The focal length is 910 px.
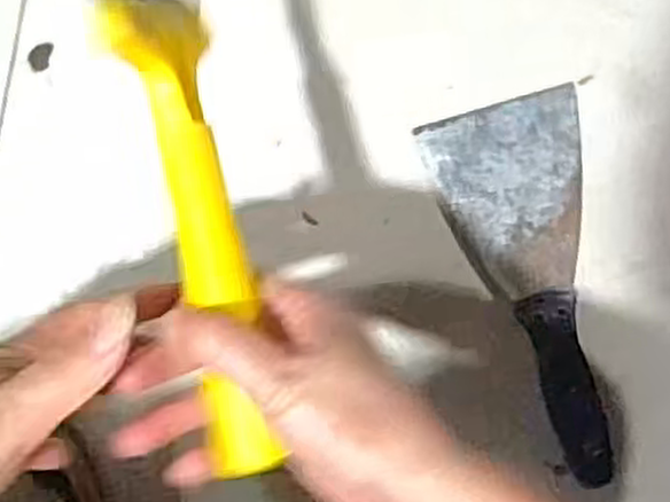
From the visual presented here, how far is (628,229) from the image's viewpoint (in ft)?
1.86

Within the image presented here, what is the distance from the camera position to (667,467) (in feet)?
1.93

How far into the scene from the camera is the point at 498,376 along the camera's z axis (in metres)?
0.56

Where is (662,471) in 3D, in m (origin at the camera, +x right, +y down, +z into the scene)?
(0.214, 0.144, 0.589)

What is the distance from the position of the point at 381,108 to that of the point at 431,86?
3.2cm

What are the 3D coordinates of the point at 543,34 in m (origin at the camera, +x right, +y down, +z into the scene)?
(0.123, -0.127, 0.545)

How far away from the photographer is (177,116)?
344 mm

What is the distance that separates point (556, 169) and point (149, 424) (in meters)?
0.30

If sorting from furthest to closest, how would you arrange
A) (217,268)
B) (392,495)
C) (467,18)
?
(467,18) → (217,268) → (392,495)

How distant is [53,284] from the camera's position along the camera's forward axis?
1.862ft

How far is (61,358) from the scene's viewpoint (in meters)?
0.31

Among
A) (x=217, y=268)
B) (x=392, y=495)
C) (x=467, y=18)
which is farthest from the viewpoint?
(x=467, y=18)

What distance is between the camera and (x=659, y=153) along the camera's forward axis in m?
0.56

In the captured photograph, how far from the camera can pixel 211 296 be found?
0.34 metres

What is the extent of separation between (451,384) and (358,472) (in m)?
0.25

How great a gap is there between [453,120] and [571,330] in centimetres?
14.6

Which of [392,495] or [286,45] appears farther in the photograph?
[286,45]

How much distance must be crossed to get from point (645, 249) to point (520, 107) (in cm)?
12.0

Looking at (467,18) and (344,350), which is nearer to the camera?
(344,350)

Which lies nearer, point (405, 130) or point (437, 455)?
point (437, 455)

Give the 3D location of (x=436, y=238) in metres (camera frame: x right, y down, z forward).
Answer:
(0.062, -0.007, 0.558)

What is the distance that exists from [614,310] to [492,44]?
7.20 inches

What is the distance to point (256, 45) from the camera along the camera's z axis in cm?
54.4
